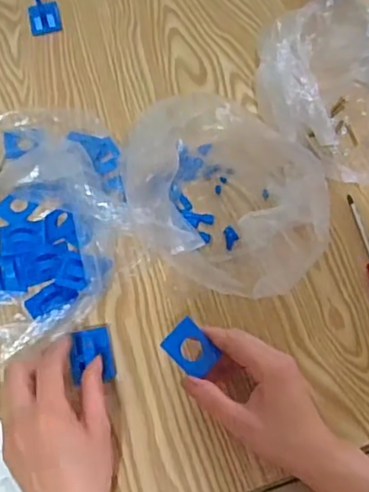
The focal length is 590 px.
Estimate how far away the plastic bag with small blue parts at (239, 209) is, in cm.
53.1
